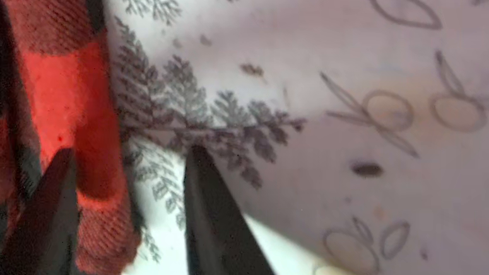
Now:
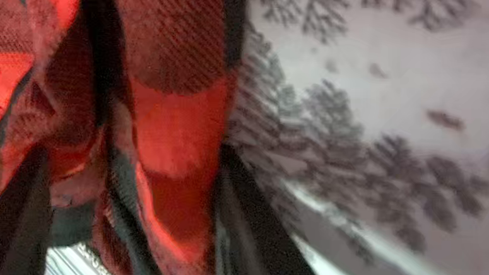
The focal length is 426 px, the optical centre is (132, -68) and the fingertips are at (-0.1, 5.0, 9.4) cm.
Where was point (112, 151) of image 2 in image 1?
[18, 148]
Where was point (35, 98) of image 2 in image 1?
out of view
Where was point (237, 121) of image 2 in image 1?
[121, 107]
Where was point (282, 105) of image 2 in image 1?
[150, 84]
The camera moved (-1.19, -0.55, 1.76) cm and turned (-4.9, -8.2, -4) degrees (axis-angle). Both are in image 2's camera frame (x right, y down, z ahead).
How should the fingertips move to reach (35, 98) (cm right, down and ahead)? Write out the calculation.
In image 1: out of view, so can't triangulate
Depth by eye ≈ 8.9 cm
Right of the camera ≈ -2.0 cm
Down from the camera ≈ 3.2 cm
From the fingertips = (right, down, depth) - fingertips = (-2.0, 3.2, 8.9) - (-0.1, 5.0, 9.4) = (-1.9, -1.8, -0.5) cm
If I closed now, would that point be between the fingertips? no
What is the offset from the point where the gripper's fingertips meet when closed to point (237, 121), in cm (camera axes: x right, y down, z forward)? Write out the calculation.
In image 1: (121, 107)
Lens distortion: small
Without the rotation = (121, 107) rotated by (4.9, 8.2, 4) degrees = (171, 67)
Parallax in x = 171 - 237 = -66 px
Pixels from centre = 171 - 132 = 39 px
Depth = (focal length × move right - pixels from centre × move ahead) / parallax = (426 × (-1.19) - 39 × 1.76) / (-66) = (-506.94 - 68.64) / (-66) = -575.58 / (-66) = 8.7 cm
Right of the camera ≈ 2.2 cm
Down from the camera ≈ 3.6 cm
From the fingertips = (right, down, depth) - fingertips = (2.2, 3.6, 8.7) - (-0.1, 5.0, 9.4) = (2.3, -1.4, -0.7) cm
If I closed now, would that point be between the fingertips? maybe
